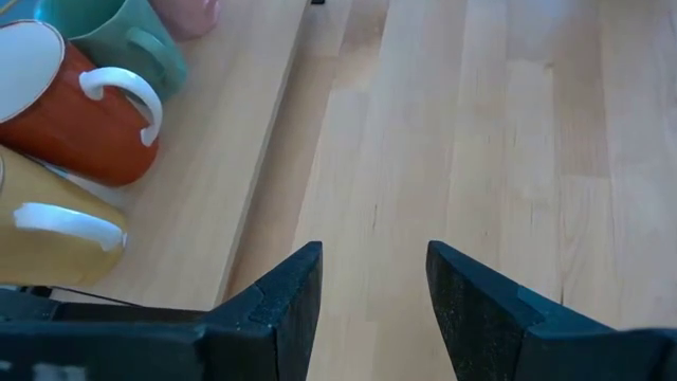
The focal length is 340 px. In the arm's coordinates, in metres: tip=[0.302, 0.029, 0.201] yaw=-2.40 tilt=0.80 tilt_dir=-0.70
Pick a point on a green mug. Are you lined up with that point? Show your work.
Green mug: at (113, 28)
Where the gripper would land if lowered vertically: (384, 317)
Gap right in the picture ≈ -0.203 m
Gap up in the picture ≈ 0.206 m
Picture right, in the arm's axes = (cos(yaw), sin(yaw)) = (cos(-2.40), sin(-2.40)) = (-0.737, -0.675)
Picture up, in the arm's axes = (-sin(yaw), cos(yaw)) = (0.675, -0.737)
Move = gap right · picture right + gap up · picture up = -0.203 · (-0.737, -0.675) + 0.206 · (0.675, -0.737) = (0.289, -0.015) m
Target = tip + move = (0.302, 0.029) + (0.289, -0.015) = (0.591, 0.014) m
Distance to move = √(0.289² + (-0.015)²) = 0.289 m
Lined up (within 0.02 m)? 0.289 ≥ 0.02, so no
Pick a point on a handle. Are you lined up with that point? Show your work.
Handle: at (97, 78)
Where the gripper would land if lowered vertically: (384, 317)
Gap right in the picture ≈ -0.193 m
Gap up in the picture ≈ 0.147 m
Picture right, in the arm's axes = (cos(yaw), sin(yaw)) = (cos(-2.40), sin(-2.40)) = (-0.737, -0.675)
Picture up, in the arm's axes = (-sin(yaw), cos(yaw)) = (0.675, -0.737)
Move = gap right · picture right + gap up · picture up = -0.193 · (-0.737, -0.675) + 0.147 · (0.675, -0.737) = (0.241, 0.022) m
Target = tip + move = (0.302, 0.029) + (0.241, 0.022) = (0.543, 0.051) m
Distance to move = √(0.241² + 0.022²) = 0.242 m
Lined up (within 0.02 m)? 0.242 ≥ 0.02, so no
